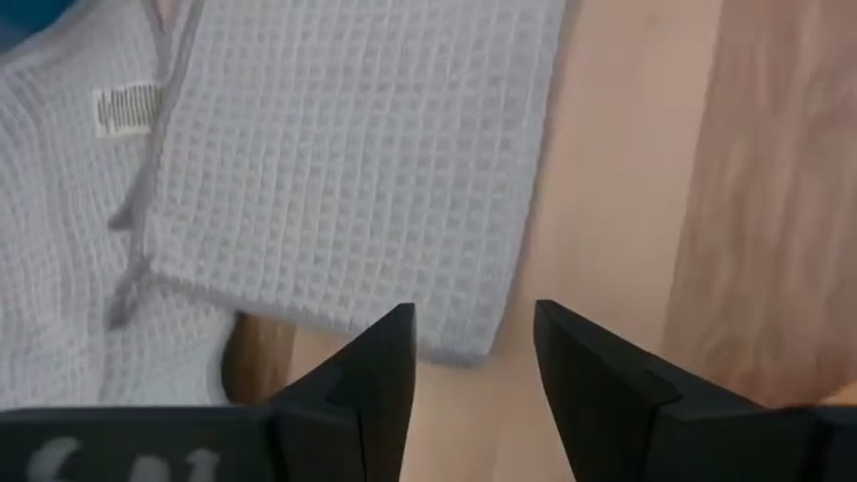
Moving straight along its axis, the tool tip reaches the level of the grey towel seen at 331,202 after 7.1 cm.
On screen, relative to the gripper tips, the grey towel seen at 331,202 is higher.
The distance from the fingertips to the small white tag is 20.6 cm.
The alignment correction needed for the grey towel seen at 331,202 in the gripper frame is 5.1 cm left and 1.2 cm up.
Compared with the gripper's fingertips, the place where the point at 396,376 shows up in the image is lower.
